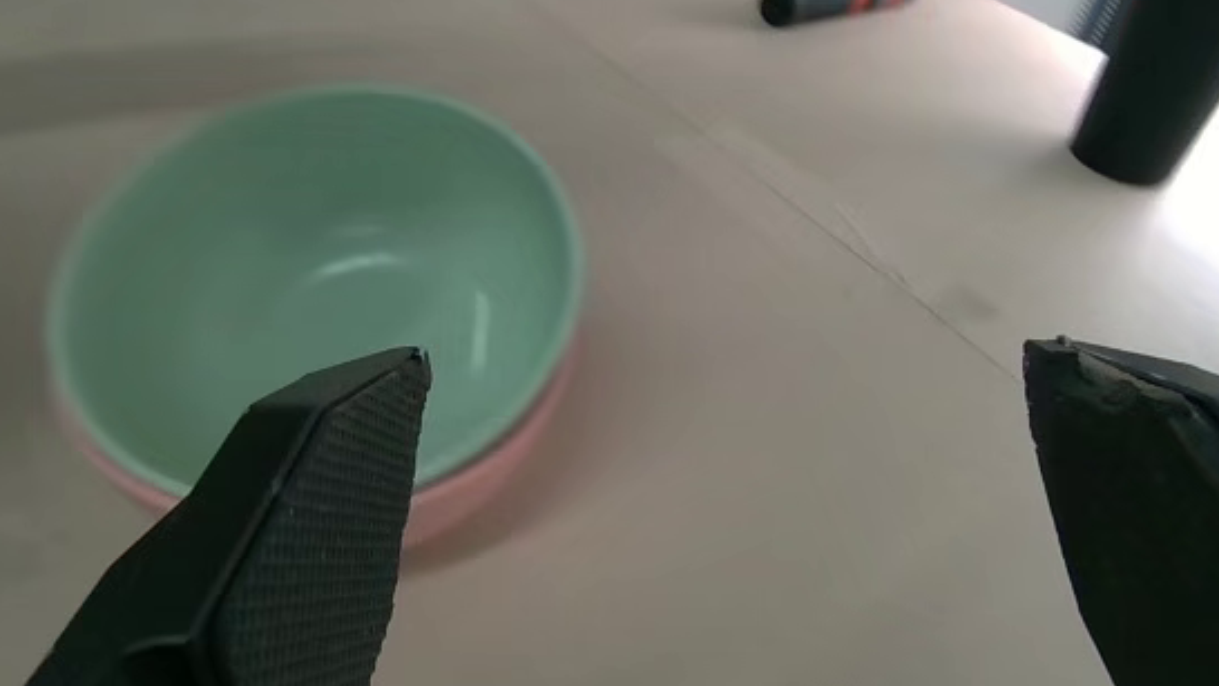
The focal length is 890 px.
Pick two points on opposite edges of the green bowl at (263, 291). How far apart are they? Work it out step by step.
Actual size: about 12.9 cm
Endpoints: (53, 299), (581, 279)
Size in the image = sqrt((581 - 53)^2 + (299 - 279)^2) = 528 px
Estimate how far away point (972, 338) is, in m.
0.355
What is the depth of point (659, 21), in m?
0.555
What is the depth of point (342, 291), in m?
0.284
